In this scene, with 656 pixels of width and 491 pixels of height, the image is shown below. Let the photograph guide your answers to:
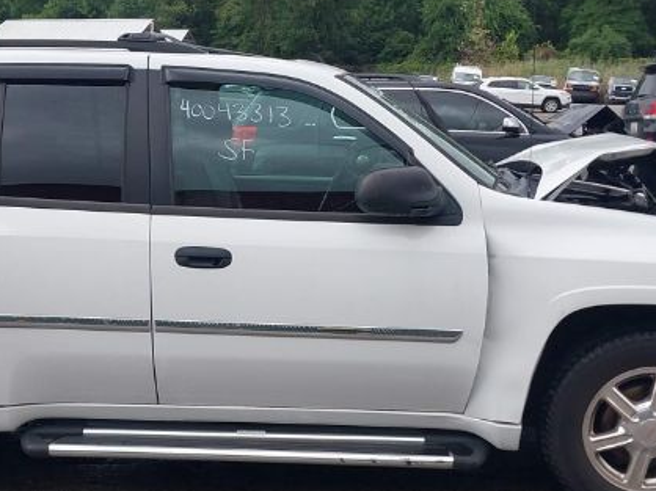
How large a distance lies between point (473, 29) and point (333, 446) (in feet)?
207

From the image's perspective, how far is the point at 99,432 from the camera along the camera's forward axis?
4389 mm

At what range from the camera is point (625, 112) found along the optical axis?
1695cm

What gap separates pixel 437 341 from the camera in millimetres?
4294

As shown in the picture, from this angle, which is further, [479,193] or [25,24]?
[25,24]

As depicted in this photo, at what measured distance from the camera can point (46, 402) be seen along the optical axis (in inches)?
175

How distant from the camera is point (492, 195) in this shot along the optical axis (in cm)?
442

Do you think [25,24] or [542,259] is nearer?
[542,259]

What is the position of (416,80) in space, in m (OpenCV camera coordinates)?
(1.06, -1.99, 13.70)

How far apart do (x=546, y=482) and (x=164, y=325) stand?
190cm

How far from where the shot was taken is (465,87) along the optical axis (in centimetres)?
1338

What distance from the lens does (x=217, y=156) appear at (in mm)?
4454

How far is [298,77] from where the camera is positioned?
4.51 m

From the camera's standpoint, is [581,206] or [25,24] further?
[25,24]

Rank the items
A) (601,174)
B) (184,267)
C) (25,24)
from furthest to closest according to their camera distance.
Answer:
(25,24) → (601,174) → (184,267)

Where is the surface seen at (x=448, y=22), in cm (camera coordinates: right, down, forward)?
(686, -1280, 6542)

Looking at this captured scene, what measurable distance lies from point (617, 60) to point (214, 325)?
68.1 m

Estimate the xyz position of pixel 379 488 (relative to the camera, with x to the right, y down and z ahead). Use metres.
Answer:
(0.22, 1.06, 4.85)

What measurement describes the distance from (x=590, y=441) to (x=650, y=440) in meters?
0.23

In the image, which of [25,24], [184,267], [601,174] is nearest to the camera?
[184,267]

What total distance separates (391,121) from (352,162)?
23 centimetres

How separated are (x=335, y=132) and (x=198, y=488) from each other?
1.67 metres

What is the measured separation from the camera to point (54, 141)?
446 centimetres
